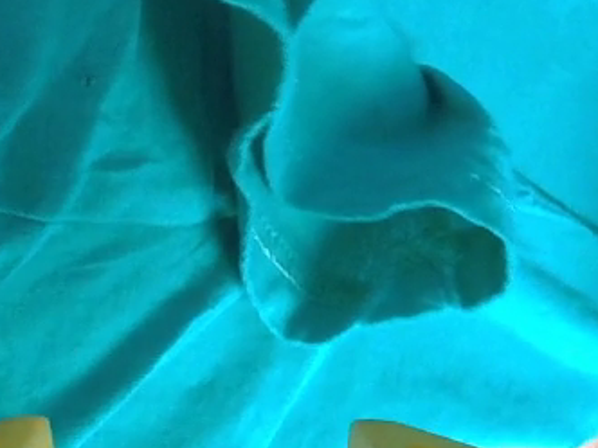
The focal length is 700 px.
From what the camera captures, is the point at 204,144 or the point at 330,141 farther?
the point at 330,141

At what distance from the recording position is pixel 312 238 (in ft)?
0.536

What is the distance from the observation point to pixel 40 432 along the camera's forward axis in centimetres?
8.7

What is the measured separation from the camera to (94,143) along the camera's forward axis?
119 mm

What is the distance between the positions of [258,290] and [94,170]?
0.049m

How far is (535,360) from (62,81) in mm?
210

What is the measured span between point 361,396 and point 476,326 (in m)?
0.056

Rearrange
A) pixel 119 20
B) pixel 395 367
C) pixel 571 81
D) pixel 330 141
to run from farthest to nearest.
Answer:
1. pixel 571 81
2. pixel 395 367
3. pixel 330 141
4. pixel 119 20

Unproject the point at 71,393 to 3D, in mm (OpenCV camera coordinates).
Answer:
(-43, 32, 128)

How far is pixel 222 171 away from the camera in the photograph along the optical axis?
0.472 ft

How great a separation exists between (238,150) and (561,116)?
158 millimetres

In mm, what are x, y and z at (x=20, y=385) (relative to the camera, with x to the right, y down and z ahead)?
(-50, 29, 121)

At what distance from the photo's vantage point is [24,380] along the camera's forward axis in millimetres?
121

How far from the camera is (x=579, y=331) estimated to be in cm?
28.1

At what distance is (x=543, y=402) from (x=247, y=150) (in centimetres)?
18.6

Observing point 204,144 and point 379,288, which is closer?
point 204,144

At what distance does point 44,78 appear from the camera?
4.35 inches

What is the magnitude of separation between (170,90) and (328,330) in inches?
2.73

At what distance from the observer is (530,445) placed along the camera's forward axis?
272 millimetres

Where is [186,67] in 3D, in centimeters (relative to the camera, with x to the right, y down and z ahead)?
(-2.2, -3.0, 13.2)

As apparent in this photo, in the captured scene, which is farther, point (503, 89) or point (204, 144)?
point (503, 89)

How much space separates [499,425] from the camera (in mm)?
255

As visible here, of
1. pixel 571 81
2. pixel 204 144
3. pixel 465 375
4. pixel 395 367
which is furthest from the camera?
pixel 571 81
